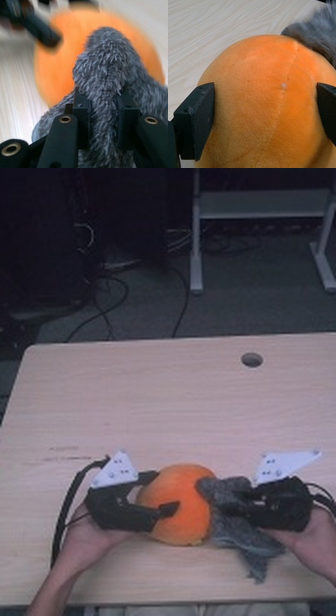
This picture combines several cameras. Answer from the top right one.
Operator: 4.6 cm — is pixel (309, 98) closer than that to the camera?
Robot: No.
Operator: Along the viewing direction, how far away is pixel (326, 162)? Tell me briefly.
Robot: The estimated depth of pixel (326, 162) from the camera is 8.4 cm.
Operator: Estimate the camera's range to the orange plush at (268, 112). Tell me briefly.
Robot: The distance from the camera to the orange plush at (268, 112) is 8.2 cm.
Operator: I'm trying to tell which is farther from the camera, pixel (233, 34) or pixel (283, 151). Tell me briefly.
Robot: Between pixel (283, 151) and pixel (233, 34), the one that lies farther from the camera is pixel (233, 34).
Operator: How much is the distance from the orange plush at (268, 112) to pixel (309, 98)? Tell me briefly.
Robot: Pixel (309, 98) lies at a distance from the orange plush at (268, 112) of about 2.5 cm.
